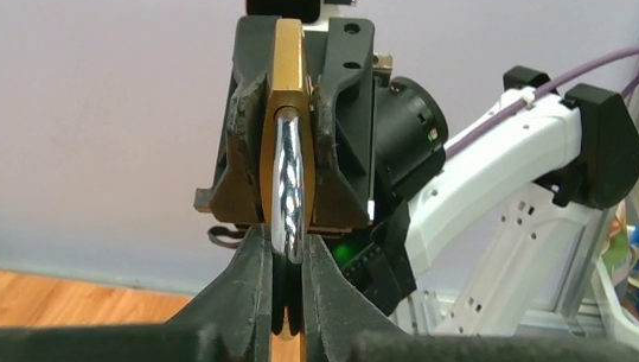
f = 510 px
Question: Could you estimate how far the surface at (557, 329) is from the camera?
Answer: Approximately 81.6 centimetres

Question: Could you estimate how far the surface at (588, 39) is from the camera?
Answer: Approximately 69.6 centimetres

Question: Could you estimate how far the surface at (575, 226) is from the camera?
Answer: Approximately 45.2 centimetres

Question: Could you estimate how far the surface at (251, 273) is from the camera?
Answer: Approximately 10.4 centimetres

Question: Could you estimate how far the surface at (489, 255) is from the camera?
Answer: Approximately 49.2 centimetres

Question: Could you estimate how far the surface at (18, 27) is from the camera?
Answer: Approximately 70.9 centimetres

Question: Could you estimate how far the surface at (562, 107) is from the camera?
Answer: Approximately 40.3 centimetres

